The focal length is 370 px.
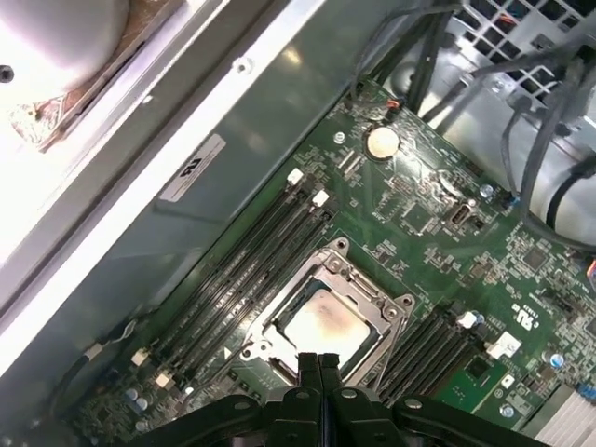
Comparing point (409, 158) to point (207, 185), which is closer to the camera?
point (207, 185)

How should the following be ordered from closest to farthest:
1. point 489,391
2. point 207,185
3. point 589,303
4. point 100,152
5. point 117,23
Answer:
1. point 100,152
2. point 207,185
3. point 489,391
4. point 589,303
5. point 117,23

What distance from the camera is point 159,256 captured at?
6.95 inches

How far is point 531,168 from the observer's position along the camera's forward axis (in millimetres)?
191

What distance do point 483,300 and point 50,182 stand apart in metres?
0.316

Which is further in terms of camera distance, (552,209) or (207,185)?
(552,209)

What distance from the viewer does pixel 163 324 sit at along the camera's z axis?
0.793ft

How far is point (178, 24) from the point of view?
0.274 m

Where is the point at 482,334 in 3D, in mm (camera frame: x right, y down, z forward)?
(110, 63, 217)

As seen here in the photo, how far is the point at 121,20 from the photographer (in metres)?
0.262

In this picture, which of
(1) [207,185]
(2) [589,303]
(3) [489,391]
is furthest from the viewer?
(2) [589,303]

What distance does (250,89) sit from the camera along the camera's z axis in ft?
0.317

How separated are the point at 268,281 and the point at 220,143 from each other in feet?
0.392

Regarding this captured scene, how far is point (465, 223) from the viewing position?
23.7cm

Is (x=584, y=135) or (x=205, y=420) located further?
(x=584, y=135)

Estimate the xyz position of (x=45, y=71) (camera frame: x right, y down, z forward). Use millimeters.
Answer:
(-175, -109, 255)

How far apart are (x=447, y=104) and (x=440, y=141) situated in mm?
34

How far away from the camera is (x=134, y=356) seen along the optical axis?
0.738 feet

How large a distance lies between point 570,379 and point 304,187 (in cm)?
20.8

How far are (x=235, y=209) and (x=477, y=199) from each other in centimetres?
15.6

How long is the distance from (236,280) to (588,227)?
0.240 metres

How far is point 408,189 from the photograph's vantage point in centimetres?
24.0

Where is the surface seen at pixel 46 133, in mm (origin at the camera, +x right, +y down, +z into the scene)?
(-181, -68, 265)
